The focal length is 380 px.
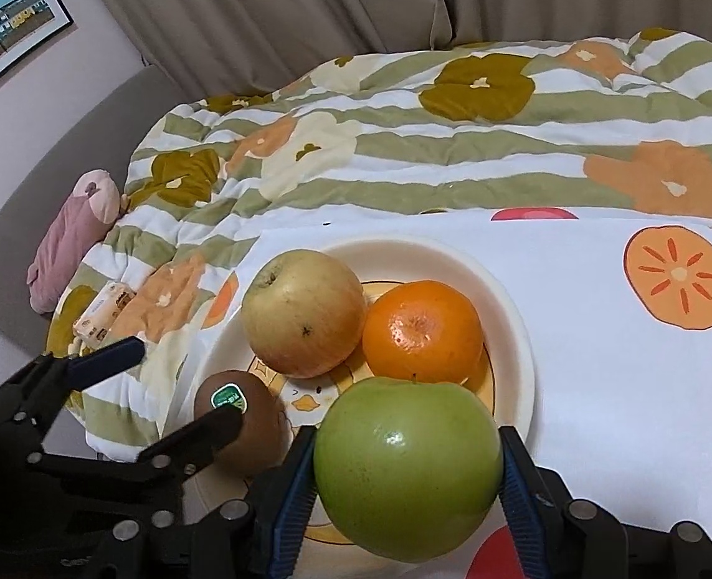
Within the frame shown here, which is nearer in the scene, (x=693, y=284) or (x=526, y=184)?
(x=693, y=284)

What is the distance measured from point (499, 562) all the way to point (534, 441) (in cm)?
6.2

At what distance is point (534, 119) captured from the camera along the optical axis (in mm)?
597

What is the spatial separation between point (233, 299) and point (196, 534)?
26.0 centimetres

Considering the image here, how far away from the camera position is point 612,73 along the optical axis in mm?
632

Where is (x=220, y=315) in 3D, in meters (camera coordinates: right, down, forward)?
(-0.113, 0.019, 0.304)

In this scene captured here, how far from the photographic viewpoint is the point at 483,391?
179mm

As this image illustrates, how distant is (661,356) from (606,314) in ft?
0.134

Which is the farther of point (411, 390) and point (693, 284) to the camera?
point (693, 284)

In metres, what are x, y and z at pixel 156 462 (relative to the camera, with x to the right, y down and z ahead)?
(-0.074, 0.059, 0.115)

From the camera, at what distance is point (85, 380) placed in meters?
0.175

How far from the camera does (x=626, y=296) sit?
0.182 meters

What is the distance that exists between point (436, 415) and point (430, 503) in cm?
2.3

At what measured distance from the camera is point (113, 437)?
58.2 centimetres

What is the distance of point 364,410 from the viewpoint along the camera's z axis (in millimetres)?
98

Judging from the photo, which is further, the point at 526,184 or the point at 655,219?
the point at 526,184

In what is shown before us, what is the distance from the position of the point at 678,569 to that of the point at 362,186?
67.1 centimetres

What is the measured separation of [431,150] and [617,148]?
0.325 metres

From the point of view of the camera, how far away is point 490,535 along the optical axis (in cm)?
14.0

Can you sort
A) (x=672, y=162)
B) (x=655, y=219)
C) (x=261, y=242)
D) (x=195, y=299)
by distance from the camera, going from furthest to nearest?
1. (x=195, y=299)
2. (x=672, y=162)
3. (x=261, y=242)
4. (x=655, y=219)

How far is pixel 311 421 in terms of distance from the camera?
0.682 feet

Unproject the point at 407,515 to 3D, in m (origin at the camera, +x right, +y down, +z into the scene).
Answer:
(0.012, 0.056, 0.083)

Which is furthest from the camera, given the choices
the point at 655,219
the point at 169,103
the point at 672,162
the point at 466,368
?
the point at 169,103
